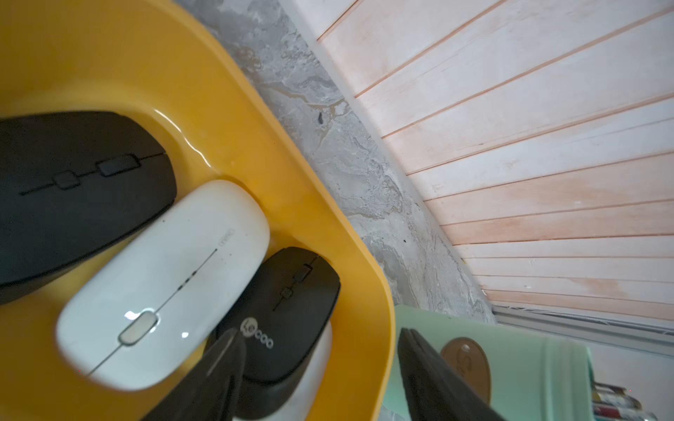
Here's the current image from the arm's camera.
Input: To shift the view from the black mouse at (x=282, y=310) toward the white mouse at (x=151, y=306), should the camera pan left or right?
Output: Left
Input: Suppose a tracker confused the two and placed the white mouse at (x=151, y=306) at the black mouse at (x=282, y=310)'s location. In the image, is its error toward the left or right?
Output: Right
